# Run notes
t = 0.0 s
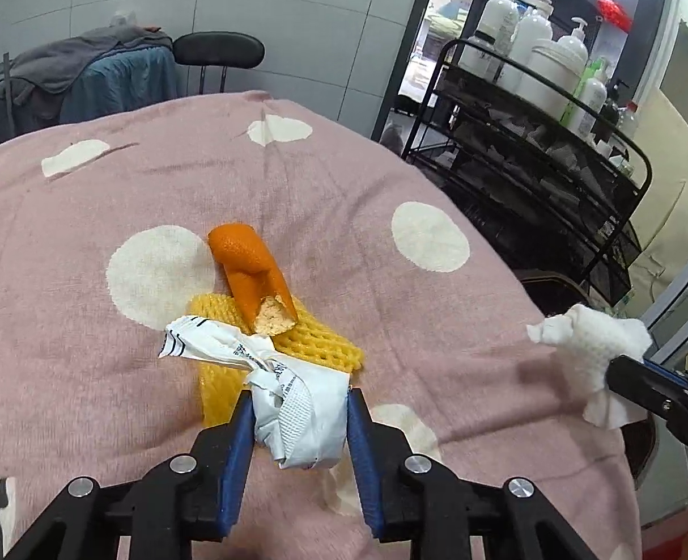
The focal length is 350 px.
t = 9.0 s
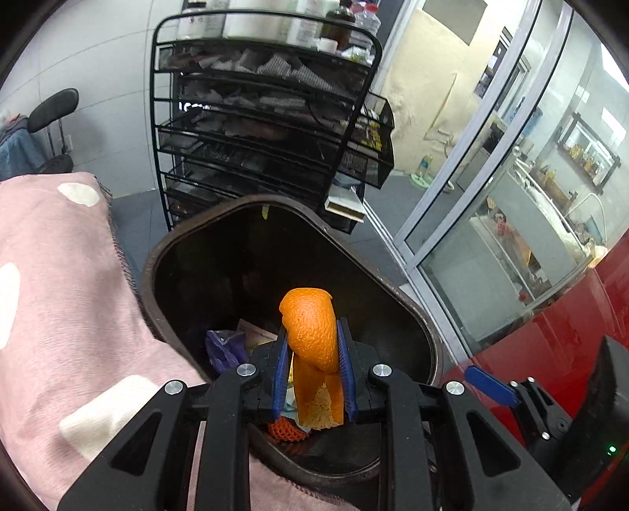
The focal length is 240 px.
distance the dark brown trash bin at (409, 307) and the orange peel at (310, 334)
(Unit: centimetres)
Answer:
18
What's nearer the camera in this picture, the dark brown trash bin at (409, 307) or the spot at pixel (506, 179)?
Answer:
dark brown trash bin at (409, 307)
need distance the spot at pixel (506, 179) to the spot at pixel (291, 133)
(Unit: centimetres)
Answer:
80
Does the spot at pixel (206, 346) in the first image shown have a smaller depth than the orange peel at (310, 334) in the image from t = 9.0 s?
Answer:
No
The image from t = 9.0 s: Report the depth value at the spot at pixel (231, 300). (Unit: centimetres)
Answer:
40
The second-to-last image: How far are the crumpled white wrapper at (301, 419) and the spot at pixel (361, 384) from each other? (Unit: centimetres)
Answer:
9
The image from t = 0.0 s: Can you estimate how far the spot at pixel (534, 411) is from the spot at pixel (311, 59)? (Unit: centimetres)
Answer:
125
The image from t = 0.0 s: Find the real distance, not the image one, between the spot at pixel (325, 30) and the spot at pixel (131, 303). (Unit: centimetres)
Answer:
120
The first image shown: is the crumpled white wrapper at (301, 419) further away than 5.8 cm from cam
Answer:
Yes
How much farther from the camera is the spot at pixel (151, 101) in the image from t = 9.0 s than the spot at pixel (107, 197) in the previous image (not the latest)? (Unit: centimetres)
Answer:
16
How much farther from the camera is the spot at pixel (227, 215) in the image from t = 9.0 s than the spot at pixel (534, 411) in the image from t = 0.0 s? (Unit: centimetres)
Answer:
10
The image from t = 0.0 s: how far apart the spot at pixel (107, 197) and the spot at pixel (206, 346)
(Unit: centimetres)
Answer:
17
